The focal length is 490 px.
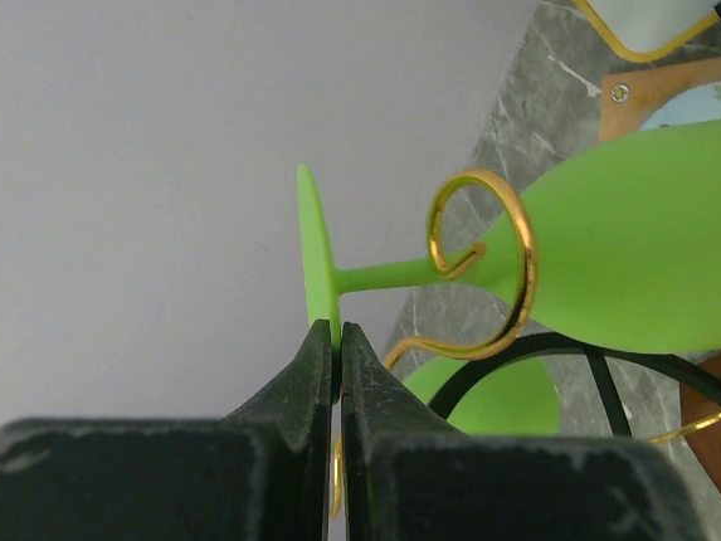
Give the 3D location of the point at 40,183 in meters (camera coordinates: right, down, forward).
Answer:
(-0.240, -0.066, 0.357)

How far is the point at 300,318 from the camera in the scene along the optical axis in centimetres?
60.5

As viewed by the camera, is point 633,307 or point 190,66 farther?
point 190,66

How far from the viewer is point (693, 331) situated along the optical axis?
0.473ft

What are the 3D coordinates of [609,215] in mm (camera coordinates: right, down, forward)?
(70, -15, 139)

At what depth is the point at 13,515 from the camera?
0.029 m

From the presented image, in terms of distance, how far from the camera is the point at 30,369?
481 millimetres

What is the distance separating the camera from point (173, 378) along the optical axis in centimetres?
58.3

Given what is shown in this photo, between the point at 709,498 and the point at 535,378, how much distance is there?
0.149 metres

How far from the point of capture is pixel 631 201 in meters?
0.138

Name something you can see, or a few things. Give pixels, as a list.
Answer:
- green wine glass (647, 249)

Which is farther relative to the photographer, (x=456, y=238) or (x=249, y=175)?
(x=456, y=238)

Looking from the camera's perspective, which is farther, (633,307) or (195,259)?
(195,259)

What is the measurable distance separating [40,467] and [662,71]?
1.275 feet

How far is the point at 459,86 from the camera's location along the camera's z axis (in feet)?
1.472

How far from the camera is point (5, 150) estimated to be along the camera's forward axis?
0.331 m

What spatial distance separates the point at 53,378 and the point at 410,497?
581 mm

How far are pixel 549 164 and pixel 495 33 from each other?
12.1cm
